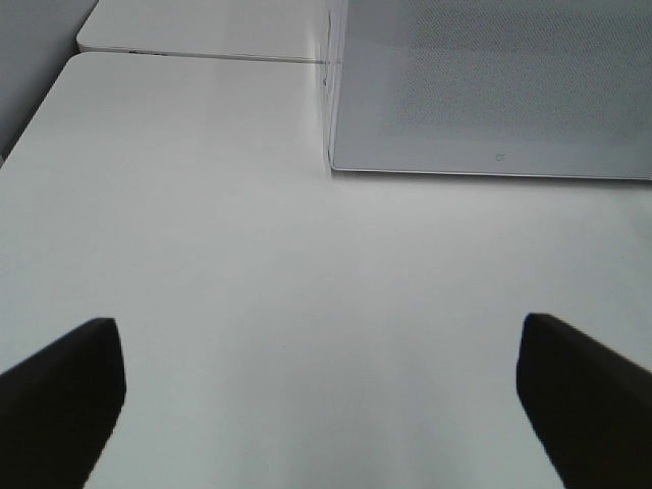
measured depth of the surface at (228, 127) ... 60.0 centimetres
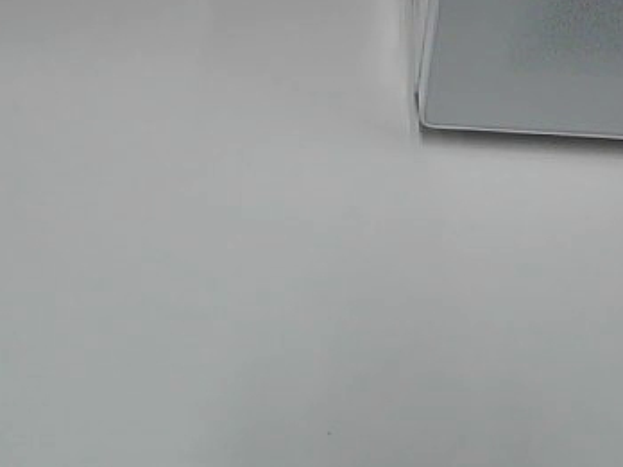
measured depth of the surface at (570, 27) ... 46.4 centimetres
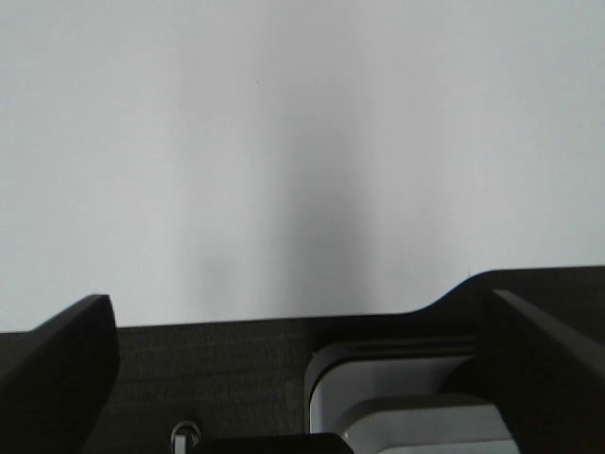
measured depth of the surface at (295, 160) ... 29.1 centimetres
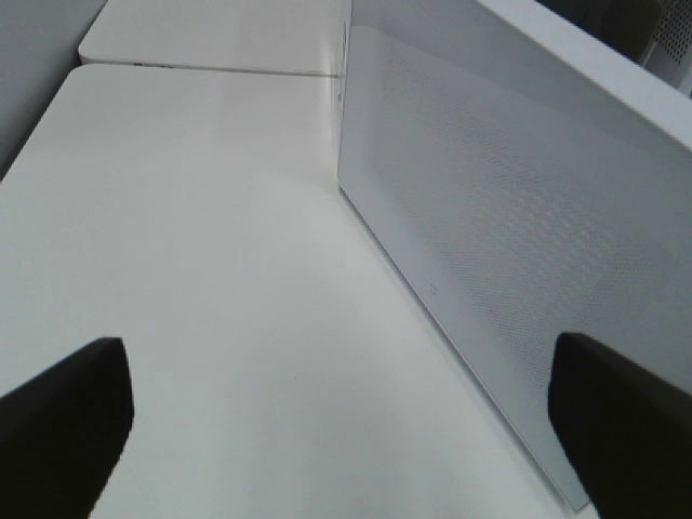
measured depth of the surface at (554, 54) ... 25.9 centimetres
